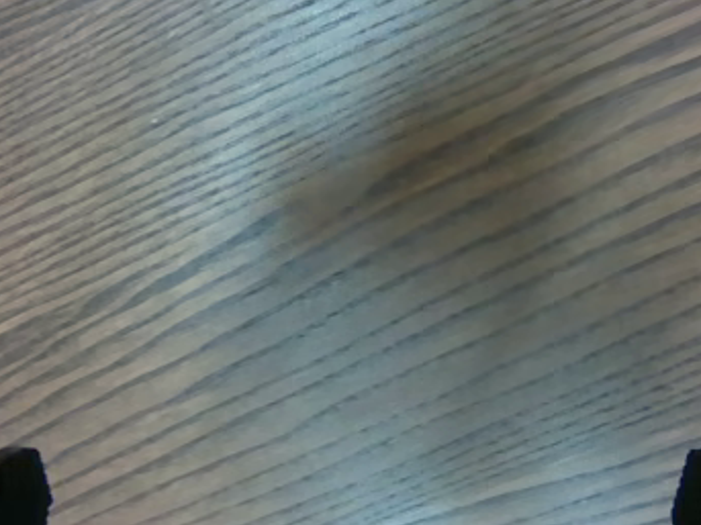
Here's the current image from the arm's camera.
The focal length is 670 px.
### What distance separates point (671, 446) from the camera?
about 224 mm

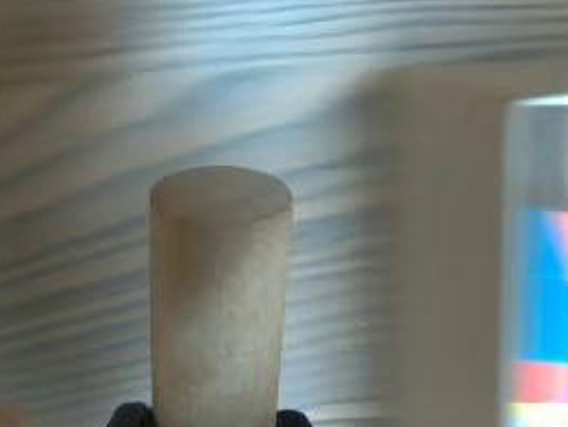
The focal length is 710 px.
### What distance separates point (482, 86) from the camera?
about 230 mm

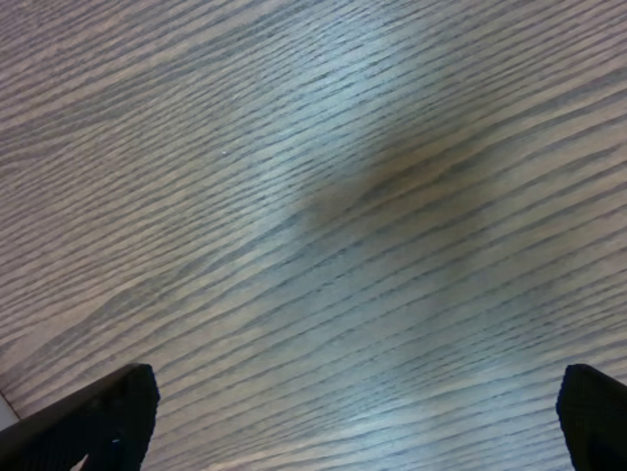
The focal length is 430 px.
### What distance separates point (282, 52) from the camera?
about 196 mm

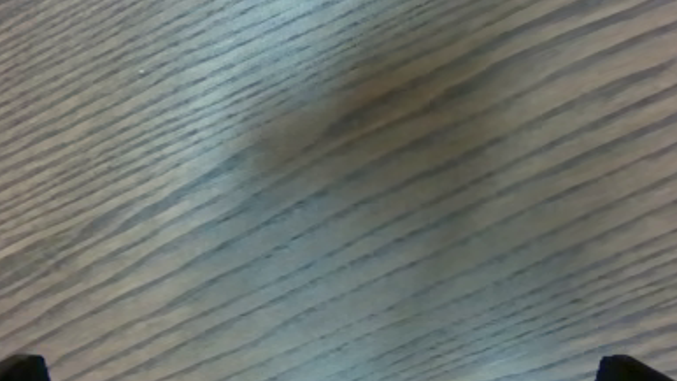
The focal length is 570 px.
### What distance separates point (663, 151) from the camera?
about 207 mm

